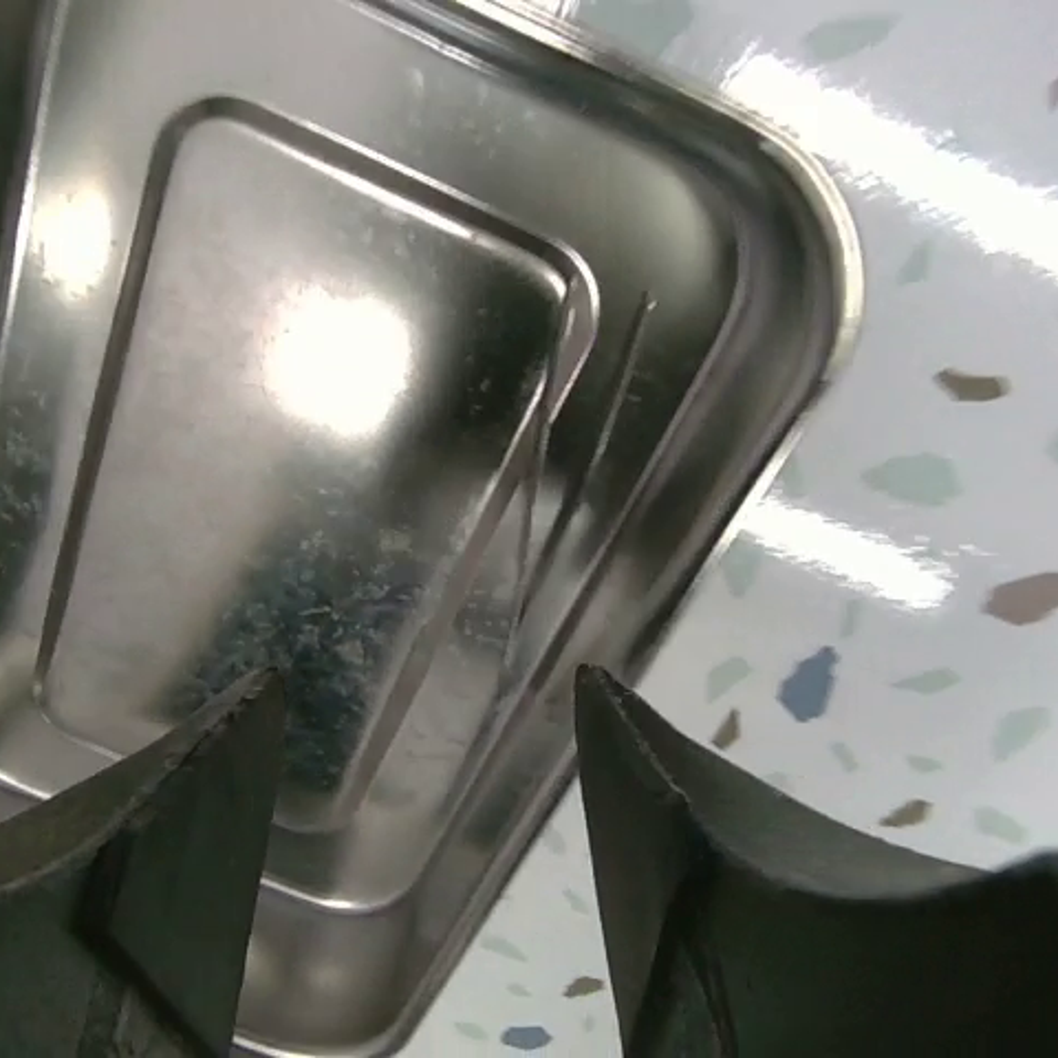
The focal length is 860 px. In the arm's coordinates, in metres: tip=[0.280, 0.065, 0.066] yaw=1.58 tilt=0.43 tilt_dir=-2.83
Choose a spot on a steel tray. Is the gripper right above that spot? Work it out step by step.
Steel tray: pixel (364, 347)
Where the gripper would land: (473, 540)
Error right in the image ≈ -0.024 m
Error up in the image ≈ 0.044 m
Image right, in the arm's axes = (cos(yaw), sin(yaw)) = (cos(1.58), sin(1.58)) = (-0.009, 1.000)
Image up, in the arm's axes = (-sin(yaw), cos(yaw)) = (-1.000, -0.009)
Move = error right × image right + error up × image up = -0.024 × (-0.009, 1.000) + 0.044 × (-1.000, -0.009) = (-0.044, -0.024) m
New position = tip + move = (0.280, 0.065) + (-0.044, -0.024) = (0.236, 0.041) m
Distance to move = √((-0.044)² + (-0.024)²) = 0.050 m
Lined up (within 0.02 m)? 0.050 ≥ 0.02, so no
